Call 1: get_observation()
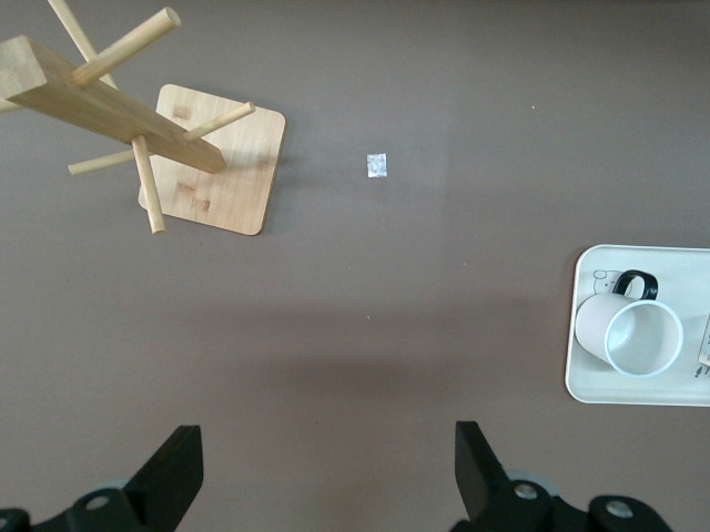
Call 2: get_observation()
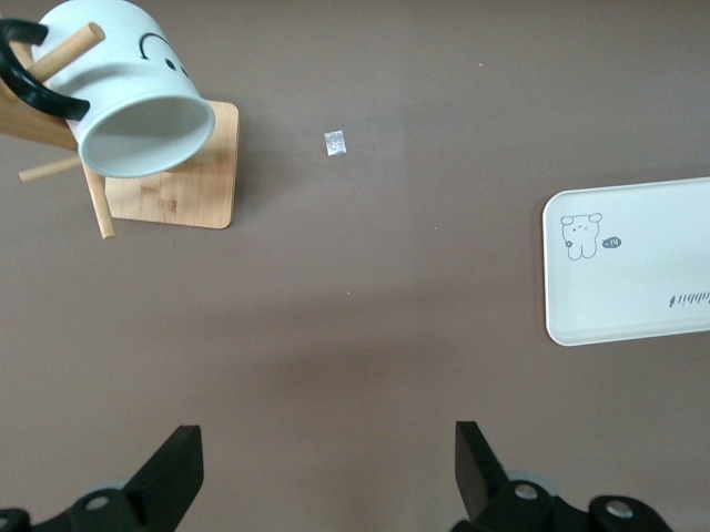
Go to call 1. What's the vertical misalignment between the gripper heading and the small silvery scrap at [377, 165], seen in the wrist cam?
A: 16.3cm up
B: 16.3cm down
A
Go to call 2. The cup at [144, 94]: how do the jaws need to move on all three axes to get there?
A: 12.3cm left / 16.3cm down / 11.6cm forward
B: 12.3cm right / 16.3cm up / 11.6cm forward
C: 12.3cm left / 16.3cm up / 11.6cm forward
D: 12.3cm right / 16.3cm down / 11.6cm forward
C
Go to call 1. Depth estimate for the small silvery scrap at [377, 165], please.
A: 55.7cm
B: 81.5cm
A
